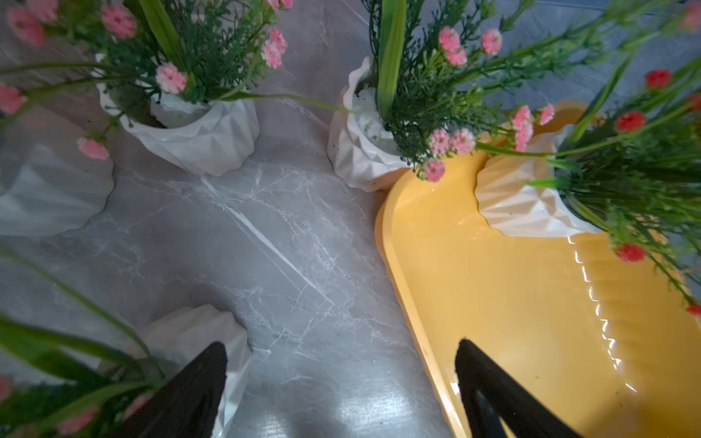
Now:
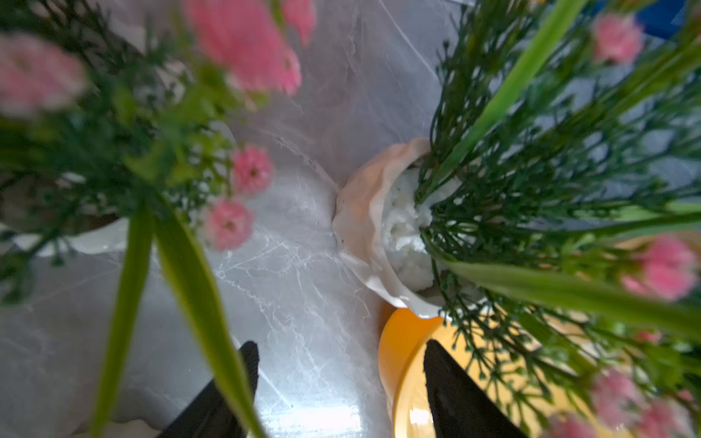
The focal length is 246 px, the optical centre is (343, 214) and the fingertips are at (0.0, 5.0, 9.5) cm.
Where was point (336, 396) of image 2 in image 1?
[349, 278]
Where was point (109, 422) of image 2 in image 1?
[186, 306]
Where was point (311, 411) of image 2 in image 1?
[332, 291]
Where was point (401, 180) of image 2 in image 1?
[365, 92]
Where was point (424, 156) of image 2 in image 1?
[372, 65]
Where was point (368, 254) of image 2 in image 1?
[349, 132]
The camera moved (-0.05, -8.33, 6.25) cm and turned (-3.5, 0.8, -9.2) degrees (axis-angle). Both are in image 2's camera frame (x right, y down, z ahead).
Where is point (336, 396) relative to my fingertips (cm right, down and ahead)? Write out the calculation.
Same point in image 1: (349, 278)
Lens distortion: small
Without the rotation = (349, 278) rotated by (3.5, -0.8, 9.2) degrees = (337, 262)
Parallax in y = 262 - 396 = -134 px
Pixels from centre = 262 - 214 = 48 px
Depth = (focal length · move down - pixels from centre · move ahead) / parallax = (246 · (-8.33) - 48 · 6.25) / (-134) = (-2049.18 - 300) / (-134) = -2349.18 / (-134) = 17.5 cm
Right of the camera ≈ -0.5 cm
Down from the camera ≈ 12.1 cm
From the fingertips = (right, down, depth) - fingertips = (-0.5, 12.1, 17.5) - (0.0, 5.0, 9.5) = (-0.5, 7.1, 8.0) cm
Between the fingers? no
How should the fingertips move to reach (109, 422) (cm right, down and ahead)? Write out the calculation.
Same point in image 1: (186, 306)
Lens distortion: small
Without the rotation = (186, 306) rotated by (3.5, -0.8, 9.2) degrees = (173, 264)
Parallax in y = 264 - 422 = -158 px
Pixels from centre = 264 - 214 = 50 px
Depth = (focal length · move down - pixels from centre · move ahead) / parallax = (246 · (-8.33) - 50 · 6.25) / (-158) = (-2049.18 - 312.5) / (-158) = -2361.68 / (-158) = 14.9 cm
Right of the camera ≈ -14.2 cm
Down from the camera ≈ 11.8 cm
From the fingertips = (right, down, depth) - fingertips = (-14.2, 11.8, 14.9) - (0.0, 5.0, 9.5) = (-14.2, 6.8, 5.4) cm
Between the fingers? no
